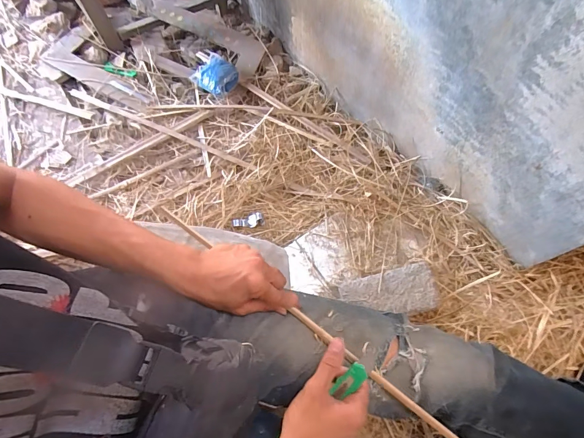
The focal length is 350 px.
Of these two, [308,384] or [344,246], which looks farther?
[344,246]

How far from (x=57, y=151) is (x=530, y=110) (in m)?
1.112

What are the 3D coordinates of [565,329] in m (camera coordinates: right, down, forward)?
(0.590, 0.237, 0.745)

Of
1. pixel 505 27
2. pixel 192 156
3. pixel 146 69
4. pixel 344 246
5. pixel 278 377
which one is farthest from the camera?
pixel 146 69

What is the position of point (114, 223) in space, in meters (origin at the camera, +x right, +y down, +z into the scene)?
(-0.217, 0.006, 0.423)

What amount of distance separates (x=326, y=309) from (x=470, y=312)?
0.437 m

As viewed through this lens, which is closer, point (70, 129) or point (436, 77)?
point (436, 77)

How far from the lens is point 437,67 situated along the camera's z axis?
2.226 ft

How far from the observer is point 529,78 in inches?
21.28

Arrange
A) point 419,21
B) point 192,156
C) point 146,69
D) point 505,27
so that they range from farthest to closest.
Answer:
1. point 146,69
2. point 192,156
3. point 419,21
4. point 505,27

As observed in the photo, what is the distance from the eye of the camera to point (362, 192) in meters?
0.889

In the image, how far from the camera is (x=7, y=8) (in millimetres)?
1154

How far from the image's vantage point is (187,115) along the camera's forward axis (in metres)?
1.008

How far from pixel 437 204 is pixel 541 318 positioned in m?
0.321

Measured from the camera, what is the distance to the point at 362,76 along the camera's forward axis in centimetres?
89.4

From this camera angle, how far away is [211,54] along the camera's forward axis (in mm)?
1088

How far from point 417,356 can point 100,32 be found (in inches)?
51.09

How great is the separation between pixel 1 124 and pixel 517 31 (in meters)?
1.265

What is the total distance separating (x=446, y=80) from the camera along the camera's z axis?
0.678 metres

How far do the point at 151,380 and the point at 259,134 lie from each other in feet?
2.675

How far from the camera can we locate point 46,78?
1.058 meters

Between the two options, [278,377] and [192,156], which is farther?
[192,156]

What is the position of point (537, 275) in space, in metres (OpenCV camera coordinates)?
(0.558, 0.129, 0.787)
